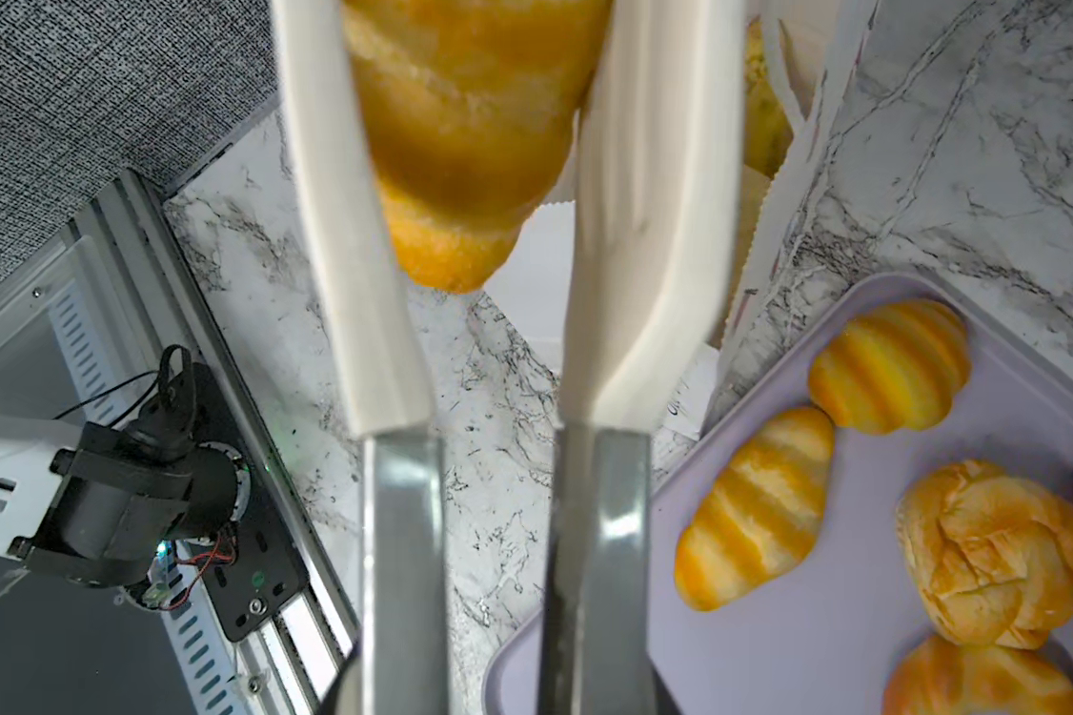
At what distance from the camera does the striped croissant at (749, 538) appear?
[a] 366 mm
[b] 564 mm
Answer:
a
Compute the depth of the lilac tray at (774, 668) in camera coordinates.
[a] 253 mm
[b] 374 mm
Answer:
b
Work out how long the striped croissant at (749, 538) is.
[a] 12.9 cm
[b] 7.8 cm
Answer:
a
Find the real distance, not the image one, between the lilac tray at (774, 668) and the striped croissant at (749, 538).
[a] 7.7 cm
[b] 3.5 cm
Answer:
a
